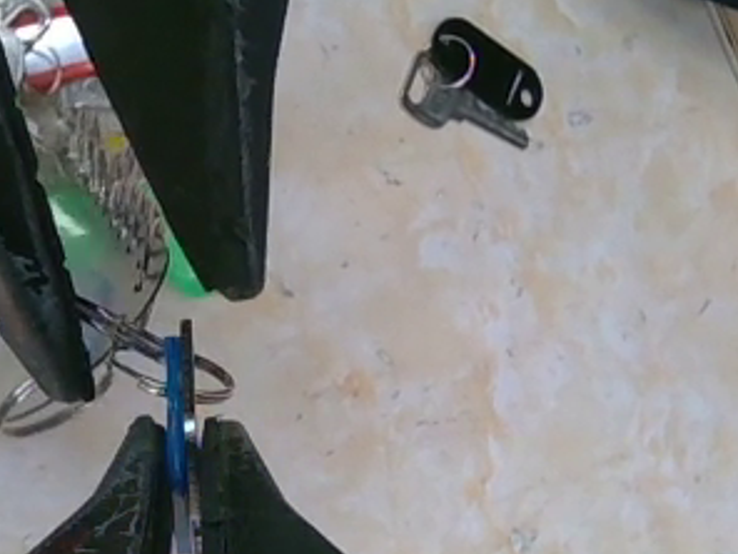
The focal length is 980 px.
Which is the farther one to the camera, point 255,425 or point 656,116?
point 656,116

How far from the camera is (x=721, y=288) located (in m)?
0.40

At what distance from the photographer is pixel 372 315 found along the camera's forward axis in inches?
13.16

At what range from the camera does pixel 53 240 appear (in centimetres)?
11.9

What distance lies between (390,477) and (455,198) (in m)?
0.10

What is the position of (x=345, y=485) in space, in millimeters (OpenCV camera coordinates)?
(-9, 70, 329)

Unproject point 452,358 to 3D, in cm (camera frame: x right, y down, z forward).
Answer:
(2.8, 2.8, 34.8)

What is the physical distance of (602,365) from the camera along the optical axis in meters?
0.38

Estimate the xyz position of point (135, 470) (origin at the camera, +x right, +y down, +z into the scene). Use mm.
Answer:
(-28, 23, 113)

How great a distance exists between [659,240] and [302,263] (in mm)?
147

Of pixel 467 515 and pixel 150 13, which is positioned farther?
pixel 467 515

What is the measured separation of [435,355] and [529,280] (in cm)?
4.7

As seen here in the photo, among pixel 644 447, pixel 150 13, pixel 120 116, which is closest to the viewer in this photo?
pixel 150 13

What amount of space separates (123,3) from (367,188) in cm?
20.5

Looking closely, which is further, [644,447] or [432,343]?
[644,447]

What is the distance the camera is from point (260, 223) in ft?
0.47

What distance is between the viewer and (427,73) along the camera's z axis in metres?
0.34

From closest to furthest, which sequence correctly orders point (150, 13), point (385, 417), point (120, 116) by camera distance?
point (150, 13), point (120, 116), point (385, 417)

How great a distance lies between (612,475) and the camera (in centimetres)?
37.9

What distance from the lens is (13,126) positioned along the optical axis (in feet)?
0.34

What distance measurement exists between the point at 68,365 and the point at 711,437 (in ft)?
1.06

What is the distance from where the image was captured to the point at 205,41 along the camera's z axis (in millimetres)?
120

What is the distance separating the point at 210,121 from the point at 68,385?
0.04m
